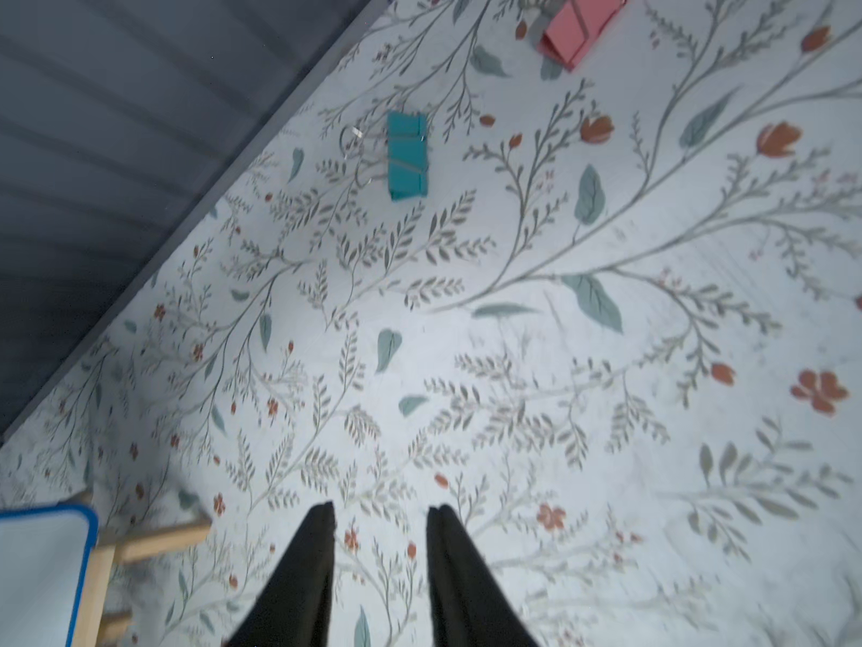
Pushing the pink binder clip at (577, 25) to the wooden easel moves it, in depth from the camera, farther
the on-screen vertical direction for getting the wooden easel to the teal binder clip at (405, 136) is up
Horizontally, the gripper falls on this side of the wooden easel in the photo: right
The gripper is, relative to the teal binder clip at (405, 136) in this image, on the left.
